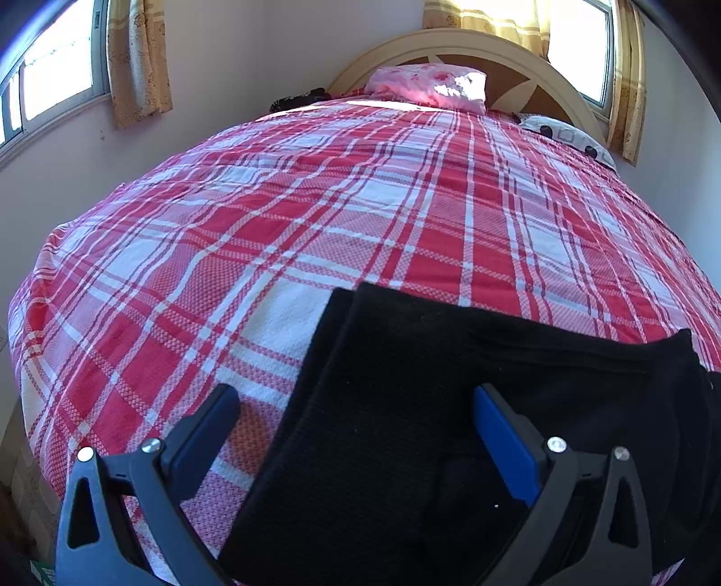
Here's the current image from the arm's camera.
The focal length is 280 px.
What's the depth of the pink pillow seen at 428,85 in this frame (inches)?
33.9 inches
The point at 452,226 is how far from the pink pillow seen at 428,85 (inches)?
44.2 inches
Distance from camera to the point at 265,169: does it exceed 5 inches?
Yep
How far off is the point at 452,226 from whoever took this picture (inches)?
8.1 inches
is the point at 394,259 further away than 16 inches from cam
Nope
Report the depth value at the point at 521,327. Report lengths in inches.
4.5 inches
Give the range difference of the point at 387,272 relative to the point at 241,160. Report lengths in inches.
-5.9 inches
